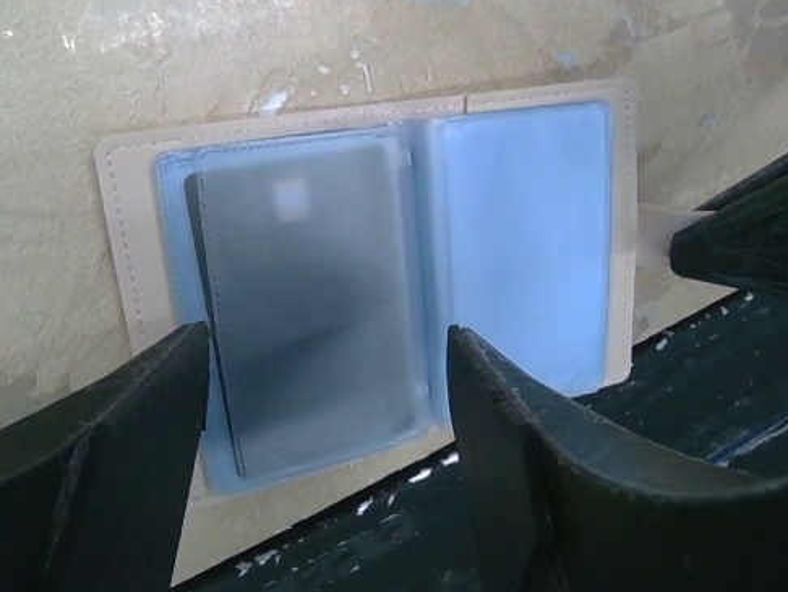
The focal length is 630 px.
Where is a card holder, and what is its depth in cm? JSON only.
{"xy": [329, 253], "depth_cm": 17.1}
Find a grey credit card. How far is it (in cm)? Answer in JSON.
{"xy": [297, 229], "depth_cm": 16.8}
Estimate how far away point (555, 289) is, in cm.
20.4
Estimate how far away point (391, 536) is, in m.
0.203
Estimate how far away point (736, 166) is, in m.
0.238
